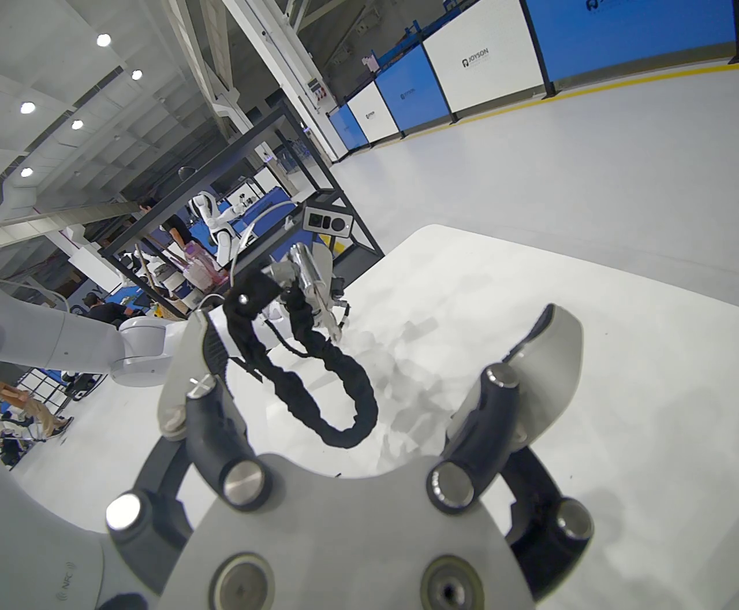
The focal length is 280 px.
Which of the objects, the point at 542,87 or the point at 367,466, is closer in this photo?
the point at 367,466

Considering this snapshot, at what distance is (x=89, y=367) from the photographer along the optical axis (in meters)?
0.40

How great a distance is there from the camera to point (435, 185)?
9.119 feet

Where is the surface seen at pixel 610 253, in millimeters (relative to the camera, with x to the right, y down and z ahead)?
(1136, -187, 1185)

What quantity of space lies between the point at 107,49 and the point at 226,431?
20.397ft

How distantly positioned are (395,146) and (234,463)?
5.61 meters

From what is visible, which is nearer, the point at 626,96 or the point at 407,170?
the point at 626,96

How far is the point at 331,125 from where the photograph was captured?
16.690 feet

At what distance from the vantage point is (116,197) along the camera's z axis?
5.77 meters

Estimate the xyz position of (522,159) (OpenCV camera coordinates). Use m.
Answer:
(1.317, -1.110, 2.179)

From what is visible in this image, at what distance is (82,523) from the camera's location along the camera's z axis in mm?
1817

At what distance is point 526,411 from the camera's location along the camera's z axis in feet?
0.24

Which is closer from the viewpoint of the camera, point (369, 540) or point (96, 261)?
point (369, 540)

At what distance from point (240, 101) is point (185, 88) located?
1.12 meters

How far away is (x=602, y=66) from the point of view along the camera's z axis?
2249mm

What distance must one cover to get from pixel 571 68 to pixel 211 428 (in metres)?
3.93

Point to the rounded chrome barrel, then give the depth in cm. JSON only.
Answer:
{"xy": [305, 269], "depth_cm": 22.4}

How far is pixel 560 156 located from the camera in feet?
6.29
